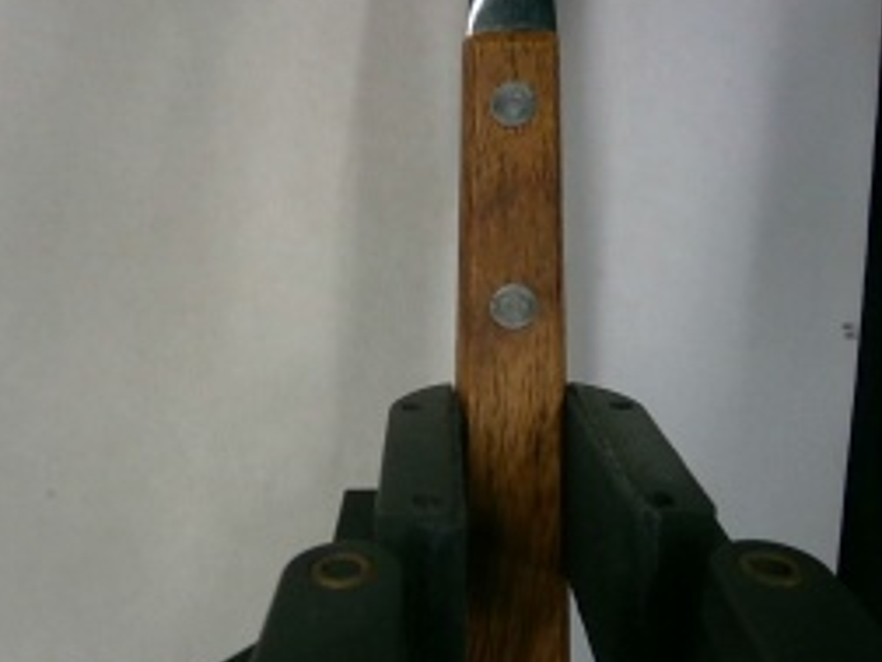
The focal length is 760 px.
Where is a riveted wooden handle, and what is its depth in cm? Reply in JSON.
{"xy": [512, 352], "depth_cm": 8.9}
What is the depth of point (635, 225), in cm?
14.3
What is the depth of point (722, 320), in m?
0.141
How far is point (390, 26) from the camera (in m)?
0.148
